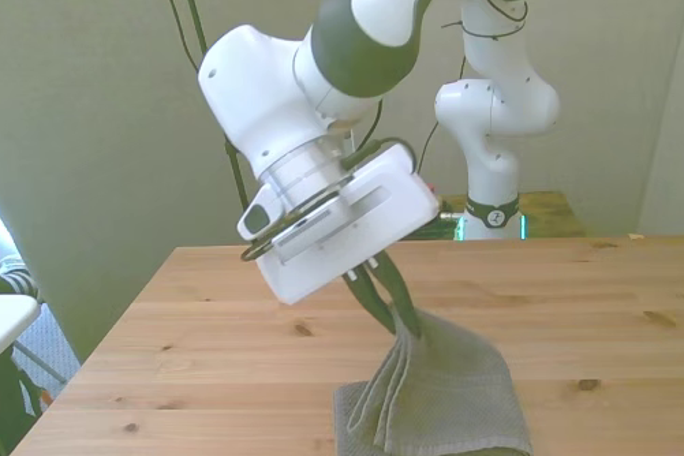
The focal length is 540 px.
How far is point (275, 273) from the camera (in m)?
0.57
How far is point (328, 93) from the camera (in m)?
0.52
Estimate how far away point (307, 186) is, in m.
0.51
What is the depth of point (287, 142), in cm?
50.6
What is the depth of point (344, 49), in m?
0.47
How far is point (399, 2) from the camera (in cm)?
49.3
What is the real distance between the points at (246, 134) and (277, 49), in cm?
10.0
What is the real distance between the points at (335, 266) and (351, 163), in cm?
10.7
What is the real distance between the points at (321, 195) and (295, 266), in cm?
8.6
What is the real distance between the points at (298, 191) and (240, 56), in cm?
13.2
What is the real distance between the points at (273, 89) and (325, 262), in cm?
17.4
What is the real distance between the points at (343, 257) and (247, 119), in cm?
15.9
